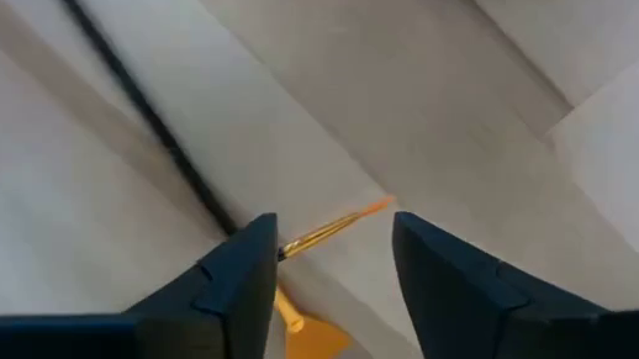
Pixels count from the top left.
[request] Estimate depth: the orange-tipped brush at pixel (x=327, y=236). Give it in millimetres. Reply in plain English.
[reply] It's about 135 millimetres away.
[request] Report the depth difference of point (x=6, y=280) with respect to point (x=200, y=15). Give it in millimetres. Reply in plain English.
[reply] Point (x=6, y=280) sits 34 millimetres further back.
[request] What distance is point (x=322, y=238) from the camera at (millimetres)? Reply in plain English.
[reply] Estimated at 136 millimetres.
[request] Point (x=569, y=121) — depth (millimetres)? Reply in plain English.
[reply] The depth is 118 millimetres.
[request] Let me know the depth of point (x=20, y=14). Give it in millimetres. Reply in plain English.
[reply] Its depth is about 122 millimetres.
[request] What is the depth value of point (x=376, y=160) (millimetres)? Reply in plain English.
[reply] Approximately 127 millimetres.
